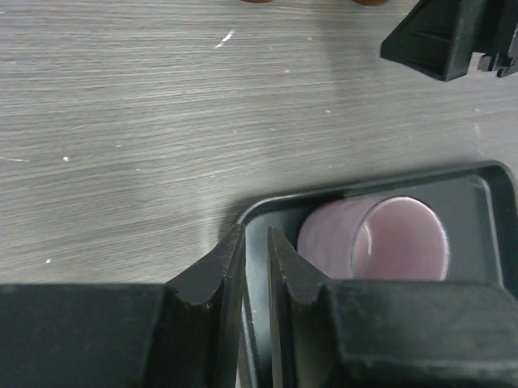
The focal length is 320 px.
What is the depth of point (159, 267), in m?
0.244
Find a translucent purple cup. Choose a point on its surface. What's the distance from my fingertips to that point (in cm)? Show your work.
Where the fingertips would meet: pixel (254, 231), depth ≈ 14.9 cm
Translucent purple cup: pixel (371, 238), depth ≈ 29.9 cm
Ahead = object depth - fingertip depth = 29.9 - 14.9 = 15.0 cm
Right of the fingertips ≈ 10.8 cm
Down from the fingertips ≈ 2.3 cm
Distance = √(ahead² + right² + down²) = √(15.0² + 10.8² + 2.3²) = 18.6 cm
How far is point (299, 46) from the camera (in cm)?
29.4
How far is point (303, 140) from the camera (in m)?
0.291
